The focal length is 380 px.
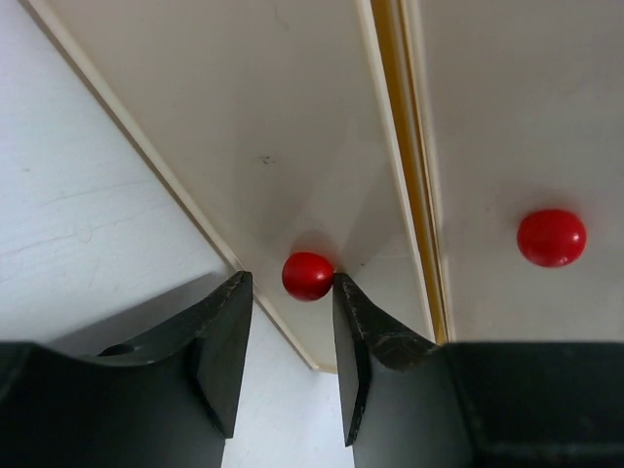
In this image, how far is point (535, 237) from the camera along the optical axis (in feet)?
0.38

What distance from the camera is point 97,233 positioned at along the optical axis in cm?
10.9

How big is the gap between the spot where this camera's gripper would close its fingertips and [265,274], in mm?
14

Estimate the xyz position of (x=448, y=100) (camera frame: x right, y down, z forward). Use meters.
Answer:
(0.035, -0.034, 0.094)

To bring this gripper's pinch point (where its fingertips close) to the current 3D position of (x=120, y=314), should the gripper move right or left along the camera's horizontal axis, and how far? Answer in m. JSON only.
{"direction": "left", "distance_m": 0.051}

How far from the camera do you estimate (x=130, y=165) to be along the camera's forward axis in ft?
0.39

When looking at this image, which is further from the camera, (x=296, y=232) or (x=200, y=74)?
(x=296, y=232)

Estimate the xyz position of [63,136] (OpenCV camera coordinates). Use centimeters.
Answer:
(-6.4, -2.7, 10.0)

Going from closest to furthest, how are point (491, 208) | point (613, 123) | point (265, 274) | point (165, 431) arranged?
point (165, 431)
point (613, 123)
point (491, 208)
point (265, 274)

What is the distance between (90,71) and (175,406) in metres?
0.09

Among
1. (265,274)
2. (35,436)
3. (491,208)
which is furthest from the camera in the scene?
(265,274)

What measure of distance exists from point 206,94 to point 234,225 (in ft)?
0.17

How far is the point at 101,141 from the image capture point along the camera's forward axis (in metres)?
0.11

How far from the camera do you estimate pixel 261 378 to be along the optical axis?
7.48 inches

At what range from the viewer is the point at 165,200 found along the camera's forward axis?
0.13 m

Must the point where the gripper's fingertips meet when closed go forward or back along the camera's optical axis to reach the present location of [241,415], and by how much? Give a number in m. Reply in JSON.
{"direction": "forward", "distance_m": 0.025}

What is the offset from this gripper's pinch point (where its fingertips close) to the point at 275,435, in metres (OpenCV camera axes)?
(-0.010, 0.088, 0.053)

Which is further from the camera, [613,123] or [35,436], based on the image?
[613,123]

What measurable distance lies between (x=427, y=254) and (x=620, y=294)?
68 mm

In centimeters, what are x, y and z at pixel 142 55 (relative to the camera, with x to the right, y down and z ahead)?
(-4.1, -4.6, 9.5)

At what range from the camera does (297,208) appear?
12.3 centimetres

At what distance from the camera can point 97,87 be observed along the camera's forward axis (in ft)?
0.35

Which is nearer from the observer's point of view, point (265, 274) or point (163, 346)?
point (163, 346)

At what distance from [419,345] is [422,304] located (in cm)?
7.2

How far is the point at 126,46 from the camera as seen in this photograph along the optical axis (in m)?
0.10

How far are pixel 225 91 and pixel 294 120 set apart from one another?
1.9cm

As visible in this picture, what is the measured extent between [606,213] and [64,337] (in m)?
0.15
